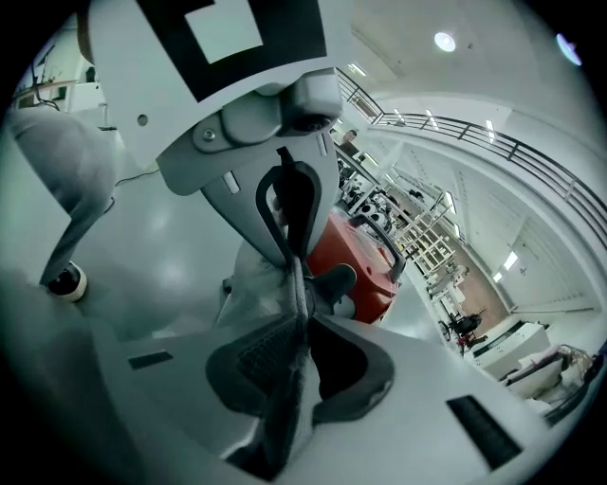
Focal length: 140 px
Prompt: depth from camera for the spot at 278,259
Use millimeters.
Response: 142 mm

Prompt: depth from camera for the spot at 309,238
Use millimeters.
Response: 149 mm

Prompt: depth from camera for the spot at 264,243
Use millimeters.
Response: 131 mm

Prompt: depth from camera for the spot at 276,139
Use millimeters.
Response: 102 mm

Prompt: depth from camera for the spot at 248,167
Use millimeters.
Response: 104 mm

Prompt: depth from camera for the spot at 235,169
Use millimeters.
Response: 101 mm

